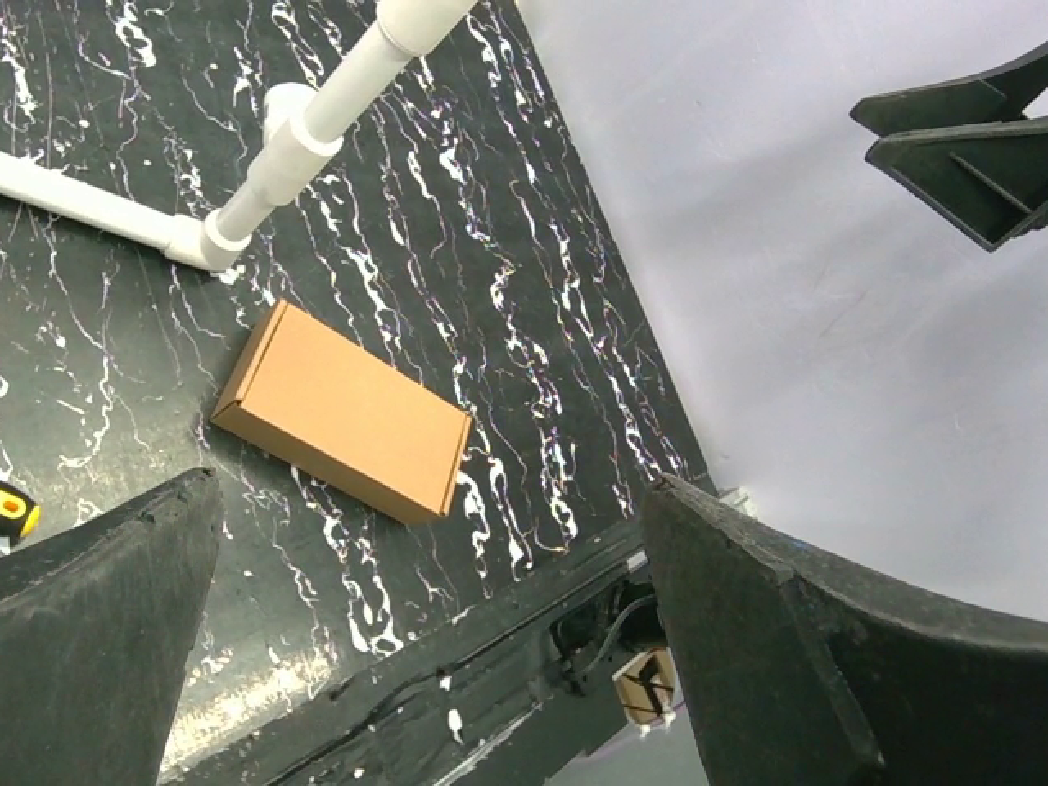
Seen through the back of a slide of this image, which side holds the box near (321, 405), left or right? right
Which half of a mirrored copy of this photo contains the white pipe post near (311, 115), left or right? right
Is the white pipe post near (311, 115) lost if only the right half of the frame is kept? yes
